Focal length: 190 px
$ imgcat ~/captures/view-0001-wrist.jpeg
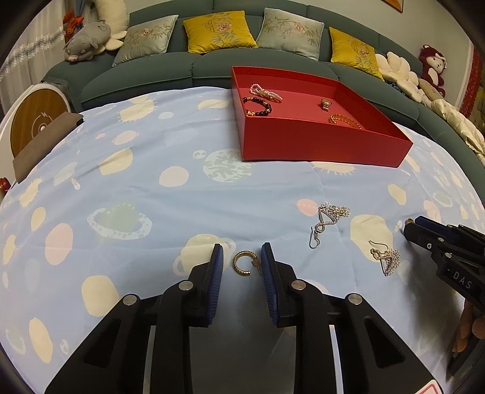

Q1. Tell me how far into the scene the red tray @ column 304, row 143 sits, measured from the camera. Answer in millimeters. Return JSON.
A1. {"value_mm": 173}

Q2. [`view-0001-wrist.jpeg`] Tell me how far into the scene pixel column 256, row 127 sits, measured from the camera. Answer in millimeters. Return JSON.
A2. {"value_mm": 155}

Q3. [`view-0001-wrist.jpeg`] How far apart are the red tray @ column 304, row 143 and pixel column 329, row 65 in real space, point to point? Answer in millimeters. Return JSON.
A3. {"value_mm": 1063}

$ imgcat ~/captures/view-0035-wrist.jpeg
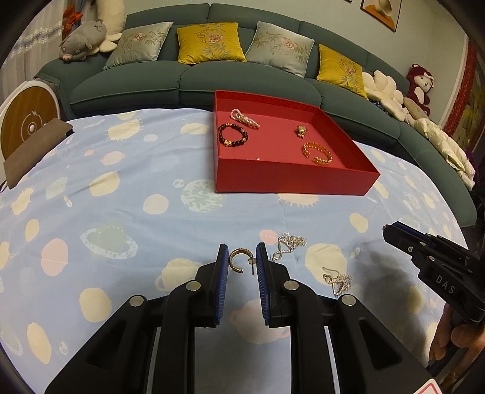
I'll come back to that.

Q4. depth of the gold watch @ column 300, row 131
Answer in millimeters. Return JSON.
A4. {"value_mm": 343}

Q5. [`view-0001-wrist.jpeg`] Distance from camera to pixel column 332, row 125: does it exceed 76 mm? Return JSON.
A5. {"value": true}

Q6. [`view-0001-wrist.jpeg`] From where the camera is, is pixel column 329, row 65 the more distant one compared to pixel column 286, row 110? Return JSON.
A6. {"value": true}

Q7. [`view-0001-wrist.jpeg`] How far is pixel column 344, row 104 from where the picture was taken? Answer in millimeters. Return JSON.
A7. {"value_mm": 317}

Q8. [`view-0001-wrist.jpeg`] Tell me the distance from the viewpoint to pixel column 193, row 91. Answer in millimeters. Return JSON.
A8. {"value_mm": 307}

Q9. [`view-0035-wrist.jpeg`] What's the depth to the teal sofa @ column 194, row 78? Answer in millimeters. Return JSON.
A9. {"value_mm": 705}

